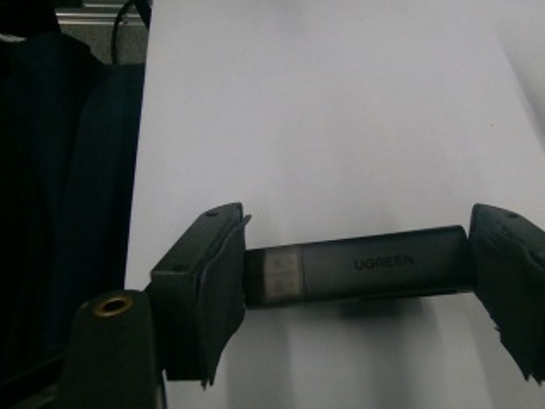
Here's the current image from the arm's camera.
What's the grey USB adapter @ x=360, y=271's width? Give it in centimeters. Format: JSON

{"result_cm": 1.4}

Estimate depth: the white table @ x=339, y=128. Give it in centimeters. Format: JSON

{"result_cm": 14.5}

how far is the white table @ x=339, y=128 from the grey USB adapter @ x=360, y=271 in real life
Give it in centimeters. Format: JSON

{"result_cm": 7.3}

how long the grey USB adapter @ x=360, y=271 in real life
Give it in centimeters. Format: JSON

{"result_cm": 5.3}

